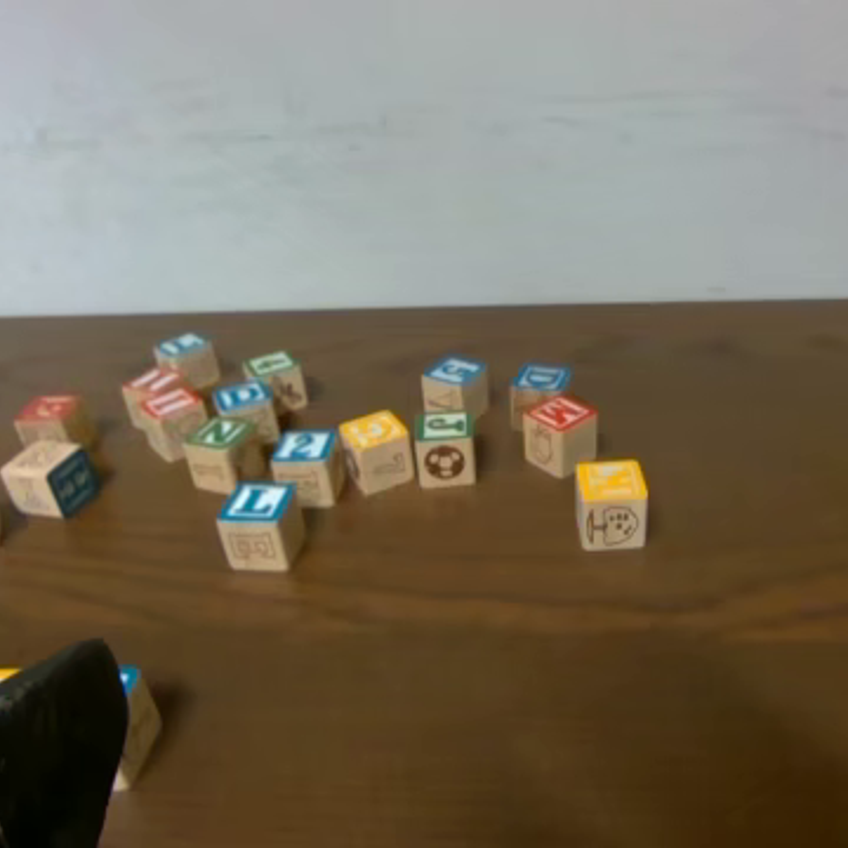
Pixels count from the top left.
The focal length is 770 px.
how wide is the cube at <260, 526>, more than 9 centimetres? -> nope
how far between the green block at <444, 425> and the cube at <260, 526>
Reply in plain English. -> Approximately 11.0 centimetres.
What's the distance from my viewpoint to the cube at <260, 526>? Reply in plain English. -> 34.7 centimetres, roughly.
